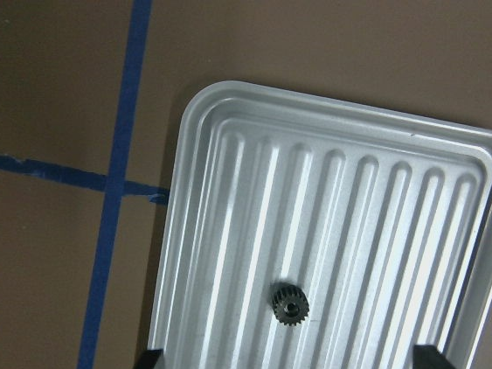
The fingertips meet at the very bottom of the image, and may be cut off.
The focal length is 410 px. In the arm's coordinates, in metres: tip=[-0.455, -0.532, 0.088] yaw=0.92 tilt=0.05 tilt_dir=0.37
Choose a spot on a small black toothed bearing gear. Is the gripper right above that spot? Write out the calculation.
Small black toothed bearing gear: pixel (290, 305)
Spot straight below the gripper: (269, 283)
Error right in the picture: about 0.012 m
Error up in the picture: about -0.012 m
Picture right, in the arm's axes = (cos(yaw), sin(yaw)) = (cos(0.92), sin(0.92)) = (0.606, 0.796)
Picture up, in the arm's axes = (-sin(yaw), cos(yaw)) = (-0.796, 0.606)
Move = error right * picture right + error up * picture up = 0.012 * (0.606, 0.796) + (-0.012) * (-0.796, 0.606) = (0.017, 0.002) m
Goal = tip + move = (-0.455, -0.532) + (0.017, 0.002) = (-0.438, -0.530) m
Distance to move = sqrt(0.017^2 + 0.002^2) = 0.017 m
Lined up (within 0.02 m)? 0.017 < 0.02, so yes
